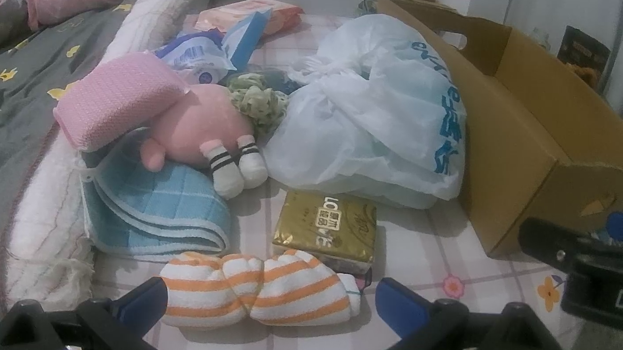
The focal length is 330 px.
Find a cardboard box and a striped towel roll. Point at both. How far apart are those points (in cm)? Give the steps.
Cardboard box: at (543, 142), depth ~ 17.5 cm
Striped towel roll: at (289, 290), depth ~ 19.3 cm
Gap in the image plane ~ 20.6 cm
Depth gap = 19.3 - 17.5 = 1.8 cm
Total distance = sqrt(gap in the image plane**2 + depth gap**2) = sqrt(20.6**2 + 1.8**2) = 20.7 cm
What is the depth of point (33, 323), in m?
0.072
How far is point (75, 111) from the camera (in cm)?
23.4
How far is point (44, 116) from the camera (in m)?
0.281
